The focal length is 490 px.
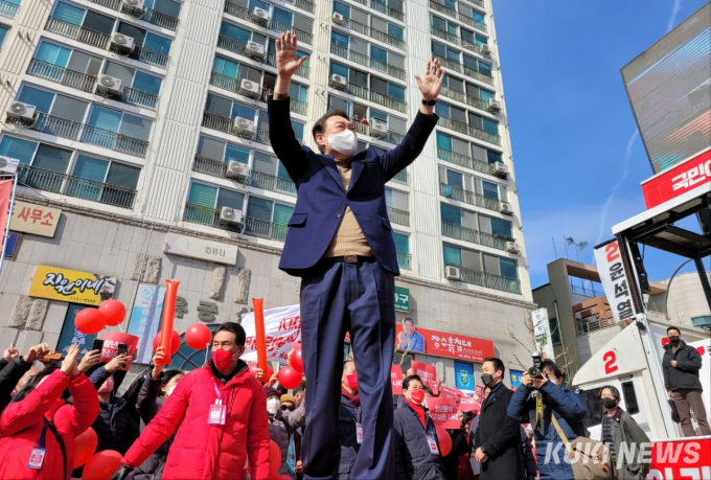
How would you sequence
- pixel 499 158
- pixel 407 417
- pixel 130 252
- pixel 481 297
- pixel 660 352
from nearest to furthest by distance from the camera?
pixel 407 417 < pixel 660 352 < pixel 130 252 < pixel 481 297 < pixel 499 158

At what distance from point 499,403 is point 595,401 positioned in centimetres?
423

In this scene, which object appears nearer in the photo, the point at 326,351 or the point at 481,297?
the point at 326,351

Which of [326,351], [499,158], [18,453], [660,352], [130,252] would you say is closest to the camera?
[326,351]

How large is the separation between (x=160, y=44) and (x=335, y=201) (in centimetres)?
2077

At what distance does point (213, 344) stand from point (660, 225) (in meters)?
6.13

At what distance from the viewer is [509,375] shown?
70.5 ft

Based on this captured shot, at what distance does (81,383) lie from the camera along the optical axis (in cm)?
361

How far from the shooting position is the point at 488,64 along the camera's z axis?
98.5ft

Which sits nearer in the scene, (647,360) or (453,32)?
(647,360)

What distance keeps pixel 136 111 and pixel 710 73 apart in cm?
1759

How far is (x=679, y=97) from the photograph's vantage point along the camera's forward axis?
26.7ft

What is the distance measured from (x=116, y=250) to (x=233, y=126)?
23.0ft

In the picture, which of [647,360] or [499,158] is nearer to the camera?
[647,360]

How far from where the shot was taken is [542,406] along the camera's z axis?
4.57m

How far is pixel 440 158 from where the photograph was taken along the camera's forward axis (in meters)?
25.2

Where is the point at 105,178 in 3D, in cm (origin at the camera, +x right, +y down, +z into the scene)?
(-877, -216, 1705)

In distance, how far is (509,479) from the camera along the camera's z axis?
429 cm

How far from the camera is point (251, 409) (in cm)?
342

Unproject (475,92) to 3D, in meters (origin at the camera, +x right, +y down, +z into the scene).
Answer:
(6.99, -8.61, 28.44)

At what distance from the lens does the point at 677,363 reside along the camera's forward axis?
6.41m

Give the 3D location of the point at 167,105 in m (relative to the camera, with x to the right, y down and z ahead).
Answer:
(-7.33, -5.26, 19.00)

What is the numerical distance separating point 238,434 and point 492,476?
248 cm
